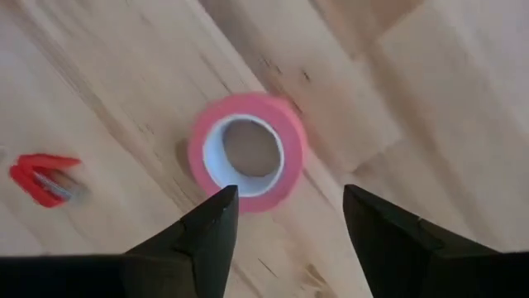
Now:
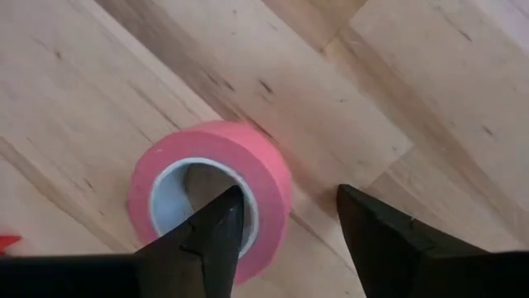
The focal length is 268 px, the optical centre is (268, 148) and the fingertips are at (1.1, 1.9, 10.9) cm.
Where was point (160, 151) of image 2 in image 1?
[217, 107]
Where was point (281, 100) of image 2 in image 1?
[315, 87]
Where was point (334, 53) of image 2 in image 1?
[361, 60]
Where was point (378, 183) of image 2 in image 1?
[374, 159]
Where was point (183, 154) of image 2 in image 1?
[235, 111]
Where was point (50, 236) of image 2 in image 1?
[106, 165]
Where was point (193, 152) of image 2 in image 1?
[244, 111]
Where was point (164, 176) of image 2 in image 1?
[217, 126]
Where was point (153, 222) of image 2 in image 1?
[204, 163]
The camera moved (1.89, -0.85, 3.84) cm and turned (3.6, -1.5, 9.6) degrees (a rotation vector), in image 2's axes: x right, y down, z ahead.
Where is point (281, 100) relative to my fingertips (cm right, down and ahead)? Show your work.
Match in image 1: (315, 87)
Lens distortion: small
With the camera's turn undone = (315, 87) rotated by (-3.6, 1.5, -9.6) degrees = (312, 97)
Shift in x = 312 - 281 = 31 px
Pixels from centre = 312 - 268 = 44 px
Depth = (focal length * move right - pixels from centre * move ahead) / shift = (268 * 1.89 - 44 * 3.84) / 31 = (506.52 - 168.96) / 31 = 337.56 / 31 = 10.9 cm
Right of the camera = (x - centre x) * depth / focal length = (281 - 268) * 10.9 / 268 = 0.5 cm
Down from the camera = (y - centre y) * depth / focal length = (100 - 148) * 10.9 / 268 = -2.0 cm
From the fingertips = (right, down, depth) - fingertips = (0.5, -2.0, 10.9) - (1.1, 1.9, 10.9) = (-0.6, -3.9, 0.0) cm
Between the fingers? no
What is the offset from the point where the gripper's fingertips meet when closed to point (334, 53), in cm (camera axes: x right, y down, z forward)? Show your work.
Match in image 1: (361, 60)
Lens distortion: small
With the camera's turn undone = (361, 60) rotated by (-3.6, 1.5, -9.6) degrees = (352, 63)
Shift in x = 352 - 334 = 18 px
Pixels from centre = 352 - 268 = 84 px
Depth = (focal length * move right - pixels from centre * move ahead) / shift = (268 * 1.89 - 84 * 3.84) / 18 = (506.52 - 322.56) / 18 = 183.96 / 18 = 10.2 cm
Right of the camera = (x - centre x) * depth / focal length = (334 - 268) * 10.2 / 268 = 2.5 cm
Down from the camera = (y - centre y) * depth / focal length = (53 - 148) * 10.2 / 268 = -3.6 cm
From the fingertips = (right, down, depth) - fingertips = (2.5, -3.6, 10.2) - (1.1, 1.9, 10.9) = (1.4, -5.5, -0.7) cm
Between the fingers? no
